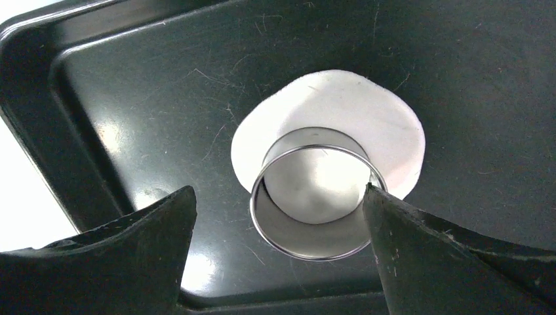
### Tell me how far into the scene point (56, 246) sits, measured from the camera.
Point (56, 246) sits about 71 millimetres away.

### Tell me how far into the scene point (299, 50) sits, measured from the camera.
Point (299, 50) sits about 146 millimetres away.

### Tell me how far into the scene point (539, 146) sits, measured from the camera.
Point (539, 146) sits about 157 millimetres away.

### Tell me how far into the scene point (520, 78) sits, measured from the camera.
Point (520, 78) sits about 143 millimetres away.

